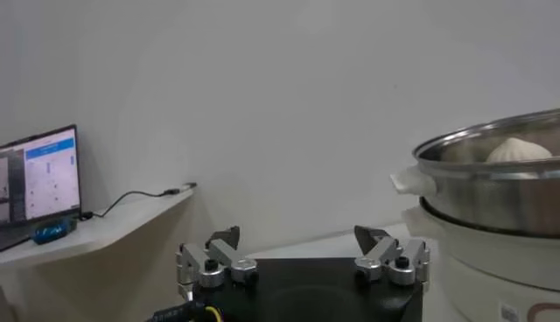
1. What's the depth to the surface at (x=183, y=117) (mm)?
~742mm.
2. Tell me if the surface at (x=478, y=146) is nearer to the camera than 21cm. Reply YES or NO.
NO.
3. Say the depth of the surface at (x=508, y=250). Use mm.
~277mm.
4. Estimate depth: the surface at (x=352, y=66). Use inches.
~26.3in.
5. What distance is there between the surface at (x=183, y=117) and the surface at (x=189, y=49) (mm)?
~170mm.
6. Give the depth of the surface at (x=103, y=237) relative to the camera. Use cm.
~45.4cm.
